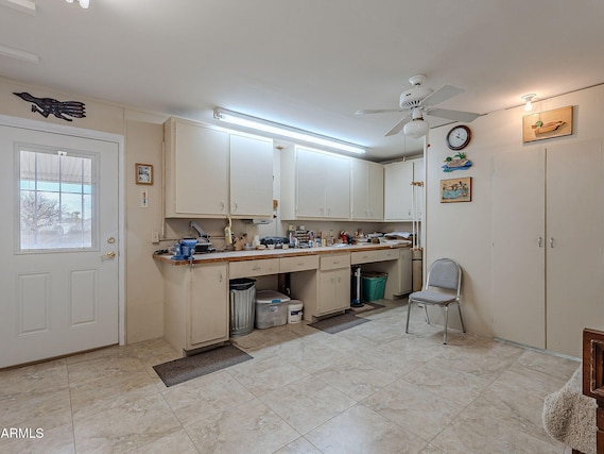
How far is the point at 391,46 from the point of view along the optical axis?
82.0 inches

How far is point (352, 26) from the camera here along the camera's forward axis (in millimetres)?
1890

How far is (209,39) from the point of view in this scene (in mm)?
2062

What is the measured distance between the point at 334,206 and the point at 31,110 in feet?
12.1

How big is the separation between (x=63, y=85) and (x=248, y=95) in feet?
5.45

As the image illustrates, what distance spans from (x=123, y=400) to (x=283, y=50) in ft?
9.25

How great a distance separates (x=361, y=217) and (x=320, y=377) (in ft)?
10.4

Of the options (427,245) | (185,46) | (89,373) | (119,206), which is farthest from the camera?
(427,245)

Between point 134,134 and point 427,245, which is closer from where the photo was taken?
point 134,134

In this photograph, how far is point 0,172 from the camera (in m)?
2.59

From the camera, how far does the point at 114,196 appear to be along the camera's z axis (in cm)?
312

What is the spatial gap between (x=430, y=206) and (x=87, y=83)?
12.8 ft

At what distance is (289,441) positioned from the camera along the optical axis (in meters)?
1.73

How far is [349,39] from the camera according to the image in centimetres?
203

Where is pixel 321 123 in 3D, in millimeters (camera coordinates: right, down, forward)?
(248, -1314, 3737)

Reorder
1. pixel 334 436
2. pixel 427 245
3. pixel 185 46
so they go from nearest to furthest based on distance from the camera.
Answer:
pixel 334 436, pixel 185 46, pixel 427 245

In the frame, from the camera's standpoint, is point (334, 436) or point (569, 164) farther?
point (569, 164)

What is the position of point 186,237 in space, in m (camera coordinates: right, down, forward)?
(-1.40, 0.13, 3.59)

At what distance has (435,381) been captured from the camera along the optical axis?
7.78 feet

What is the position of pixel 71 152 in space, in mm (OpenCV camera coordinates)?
(-2249, -727, 2907)

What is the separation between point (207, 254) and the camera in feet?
11.0

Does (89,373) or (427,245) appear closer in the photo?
(89,373)

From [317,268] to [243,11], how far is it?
111 inches
